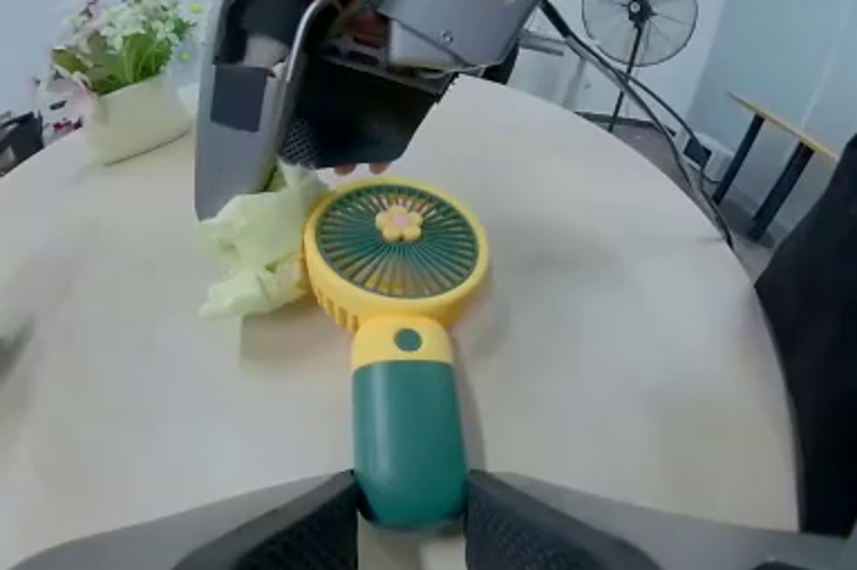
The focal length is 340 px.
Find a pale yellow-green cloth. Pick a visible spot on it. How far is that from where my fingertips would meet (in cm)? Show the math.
Where the fingertips would meet: at (428, 467), depth ≈ 11.0 cm
Pale yellow-green cloth: at (256, 233), depth ≈ 13.2 cm
Forward = object depth - fingertip depth = 13.2 - 11.0 = 2.2 cm
Right of the fingertips ≈ -7.0 cm
Down from the fingertips ≈ -8.6 cm
Total distance = sqrt(forward^2 + right^2 + down^2) = sqrt(2.2^2 + (-7.0)^2 + (-8.6)^2) = 11.3 cm
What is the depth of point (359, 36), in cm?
11.7
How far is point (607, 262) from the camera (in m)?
0.202
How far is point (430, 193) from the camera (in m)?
0.155
